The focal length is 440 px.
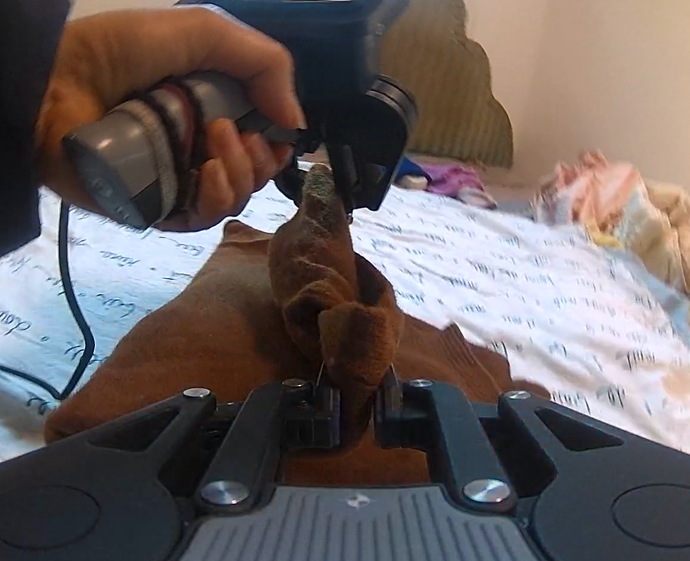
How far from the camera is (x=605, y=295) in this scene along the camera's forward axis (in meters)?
0.51

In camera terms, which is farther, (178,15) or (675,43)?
(675,43)

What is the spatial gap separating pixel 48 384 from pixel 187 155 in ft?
0.55

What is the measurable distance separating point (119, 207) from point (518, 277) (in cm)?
50.2

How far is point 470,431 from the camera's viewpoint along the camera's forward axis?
0.07 metres

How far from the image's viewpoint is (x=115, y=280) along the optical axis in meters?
0.33

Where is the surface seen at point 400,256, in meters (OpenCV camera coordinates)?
(0.065, -0.028, 0.528)

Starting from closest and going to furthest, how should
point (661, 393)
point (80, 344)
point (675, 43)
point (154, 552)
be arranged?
point (154, 552) → point (80, 344) → point (661, 393) → point (675, 43)

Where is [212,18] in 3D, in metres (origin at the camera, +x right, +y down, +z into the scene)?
(-0.046, -0.089, 0.129)

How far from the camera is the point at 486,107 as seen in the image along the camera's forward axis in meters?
1.93

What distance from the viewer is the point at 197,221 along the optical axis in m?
0.15

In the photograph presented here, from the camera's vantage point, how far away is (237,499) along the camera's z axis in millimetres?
56

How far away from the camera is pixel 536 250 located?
2.049ft

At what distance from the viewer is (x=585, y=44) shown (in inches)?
72.46

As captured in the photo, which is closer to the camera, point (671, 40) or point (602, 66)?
point (671, 40)

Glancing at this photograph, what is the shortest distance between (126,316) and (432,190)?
97.8 centimetres

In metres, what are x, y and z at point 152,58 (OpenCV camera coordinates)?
(-0.063, -0.071, 0.122)

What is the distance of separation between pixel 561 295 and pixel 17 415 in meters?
0.54

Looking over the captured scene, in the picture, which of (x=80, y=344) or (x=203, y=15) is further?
(x=80, y=344)

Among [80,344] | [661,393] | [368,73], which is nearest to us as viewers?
[368,73]

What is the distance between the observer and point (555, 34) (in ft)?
6.42

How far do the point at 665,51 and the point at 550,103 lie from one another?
722mm

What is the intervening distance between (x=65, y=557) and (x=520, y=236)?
0.70 m
